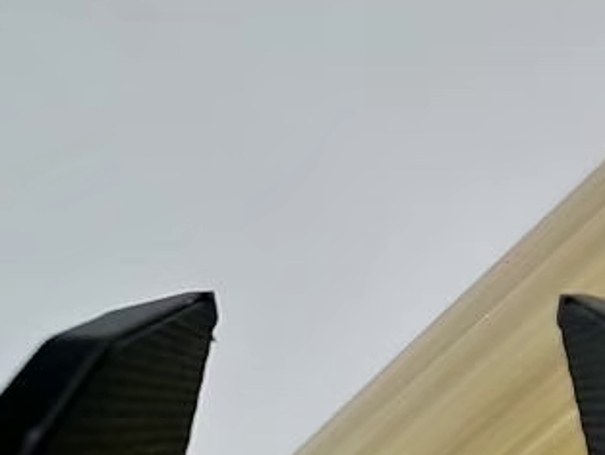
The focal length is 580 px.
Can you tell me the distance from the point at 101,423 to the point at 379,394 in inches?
23.07

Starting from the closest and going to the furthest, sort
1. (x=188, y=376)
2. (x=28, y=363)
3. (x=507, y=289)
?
1. (x=28, y=363)
2. (x=188, y=376)
3. (x=507, y=289)

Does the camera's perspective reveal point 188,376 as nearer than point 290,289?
Yes

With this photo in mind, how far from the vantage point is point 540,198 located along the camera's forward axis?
575mm

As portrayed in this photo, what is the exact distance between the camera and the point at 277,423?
2.261 feet

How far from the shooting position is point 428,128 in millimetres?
578

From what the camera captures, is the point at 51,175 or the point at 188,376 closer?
the point at 188,376

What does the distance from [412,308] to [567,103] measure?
26.5 centimetres

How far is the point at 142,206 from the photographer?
654mm

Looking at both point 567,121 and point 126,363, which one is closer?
point 126,363

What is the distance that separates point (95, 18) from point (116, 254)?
0.244 m

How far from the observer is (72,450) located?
2.54 inches

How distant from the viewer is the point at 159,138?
634 mm

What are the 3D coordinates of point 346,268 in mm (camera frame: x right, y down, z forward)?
(49, 44, 629)

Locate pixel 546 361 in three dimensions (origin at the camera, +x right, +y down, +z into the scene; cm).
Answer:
(17.0, 9.4, 39.0)

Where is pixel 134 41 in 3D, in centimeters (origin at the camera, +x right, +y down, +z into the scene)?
(-16.6, -18.6, 61.8)

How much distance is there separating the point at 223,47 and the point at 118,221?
21.9cm

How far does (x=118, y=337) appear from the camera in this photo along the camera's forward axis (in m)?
0.074

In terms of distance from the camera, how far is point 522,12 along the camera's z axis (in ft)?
1.759

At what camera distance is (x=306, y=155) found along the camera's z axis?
0.608 meters

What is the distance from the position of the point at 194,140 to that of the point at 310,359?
26.9 centimetres

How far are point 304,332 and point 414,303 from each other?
0.128 m

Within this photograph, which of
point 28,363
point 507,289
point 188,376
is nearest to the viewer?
point 28,363
